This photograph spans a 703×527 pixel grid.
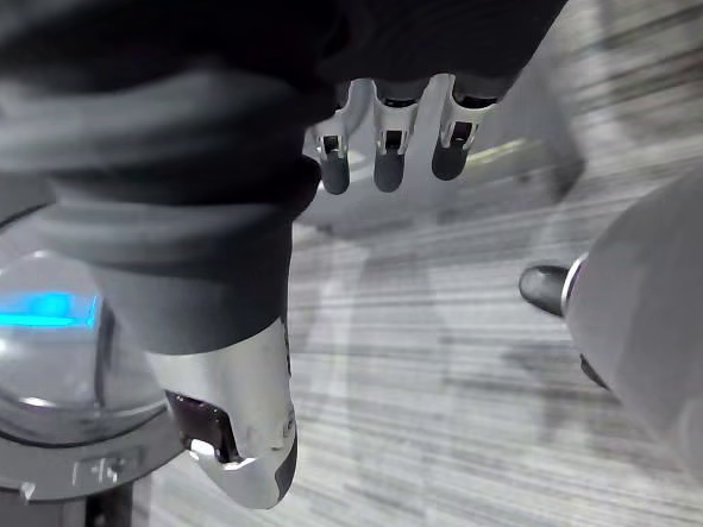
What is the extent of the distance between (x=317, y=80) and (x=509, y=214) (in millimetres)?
584

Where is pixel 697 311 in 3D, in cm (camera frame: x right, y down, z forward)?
(12.0, 1.7, 12.4)

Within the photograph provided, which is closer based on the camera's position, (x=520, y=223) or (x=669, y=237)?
(x=669, y=237)

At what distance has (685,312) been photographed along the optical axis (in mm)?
130

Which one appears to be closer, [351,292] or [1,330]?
[1,330]

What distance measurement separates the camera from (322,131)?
0.589 ft

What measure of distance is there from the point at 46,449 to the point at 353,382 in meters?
0.480

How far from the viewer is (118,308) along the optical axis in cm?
6.2

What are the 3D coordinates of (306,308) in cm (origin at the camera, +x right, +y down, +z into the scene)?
(-10.5, 10.4, 83.5)

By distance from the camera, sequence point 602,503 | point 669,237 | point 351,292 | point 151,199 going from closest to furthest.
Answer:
point 151,199 → point 669,237 → point 602,503 → point 351,292

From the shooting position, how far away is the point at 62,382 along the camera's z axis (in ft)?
1.292

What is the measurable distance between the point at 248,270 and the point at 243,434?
46mm

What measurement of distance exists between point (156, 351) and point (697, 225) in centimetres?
18.7

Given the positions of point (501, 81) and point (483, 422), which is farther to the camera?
point (483, 422)

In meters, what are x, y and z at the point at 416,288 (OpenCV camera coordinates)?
(0.120, 0.045, 0.662)

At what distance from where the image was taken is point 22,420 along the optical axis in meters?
0.374

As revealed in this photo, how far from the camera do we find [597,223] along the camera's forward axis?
0.504 metres

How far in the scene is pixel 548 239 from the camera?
53.8 cm

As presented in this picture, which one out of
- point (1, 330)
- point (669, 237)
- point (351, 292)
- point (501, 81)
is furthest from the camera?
point (351, 292)

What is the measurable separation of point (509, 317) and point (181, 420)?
55.9 centimetres

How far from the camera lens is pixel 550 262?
53.4 centimetres

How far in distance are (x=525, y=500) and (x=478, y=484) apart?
6.7cm

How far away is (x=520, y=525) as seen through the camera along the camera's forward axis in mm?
519
